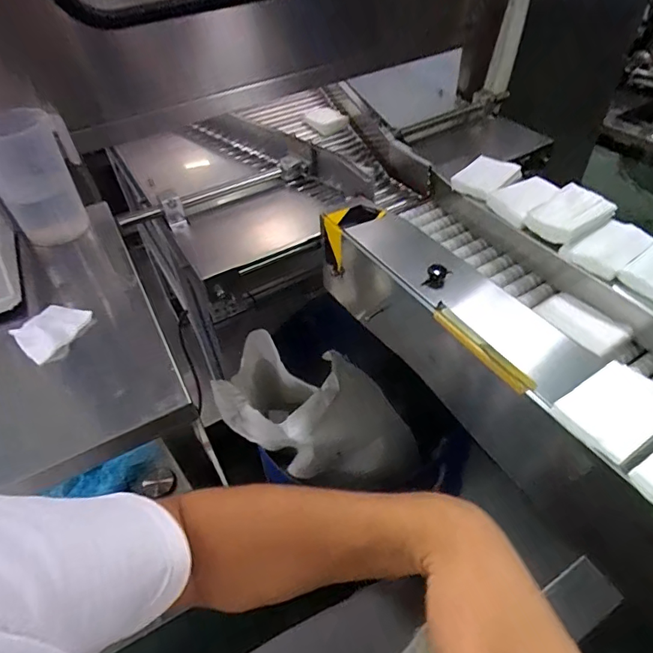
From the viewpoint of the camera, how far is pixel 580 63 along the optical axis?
3.562 ft

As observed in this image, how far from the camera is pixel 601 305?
1.989 ft

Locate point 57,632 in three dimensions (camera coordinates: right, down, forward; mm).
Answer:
(-137, 157, 239)

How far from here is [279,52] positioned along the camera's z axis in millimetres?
863

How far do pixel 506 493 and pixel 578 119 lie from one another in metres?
0.961

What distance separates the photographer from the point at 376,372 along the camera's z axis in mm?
1287

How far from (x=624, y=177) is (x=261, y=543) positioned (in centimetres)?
276.7

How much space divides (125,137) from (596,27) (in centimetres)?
102.8

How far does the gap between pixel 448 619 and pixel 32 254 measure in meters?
0.719

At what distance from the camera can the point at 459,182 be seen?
745mm

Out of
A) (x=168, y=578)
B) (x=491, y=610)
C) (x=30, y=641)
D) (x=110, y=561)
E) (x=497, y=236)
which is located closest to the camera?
(x=30, y=641)

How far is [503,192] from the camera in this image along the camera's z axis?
701 mm

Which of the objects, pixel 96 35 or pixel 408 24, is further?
pixel 408 24

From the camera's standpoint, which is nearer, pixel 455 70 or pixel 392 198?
pixel 392 198

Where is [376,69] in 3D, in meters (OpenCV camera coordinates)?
(0.109, -0.558, 1.016)

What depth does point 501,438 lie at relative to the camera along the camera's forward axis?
106.3cm

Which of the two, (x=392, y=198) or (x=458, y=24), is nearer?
(x=392, y=198)

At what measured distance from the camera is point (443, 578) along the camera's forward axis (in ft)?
0.862

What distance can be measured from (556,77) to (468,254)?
0.653 meters

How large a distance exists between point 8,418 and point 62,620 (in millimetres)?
448

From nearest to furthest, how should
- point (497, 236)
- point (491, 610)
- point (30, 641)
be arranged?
point (30, 641) < point (491, 610) < point (497, 236)

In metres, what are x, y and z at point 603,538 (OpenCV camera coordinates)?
(0.596, 0.457, 1.006)

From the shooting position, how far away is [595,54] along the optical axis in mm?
1083
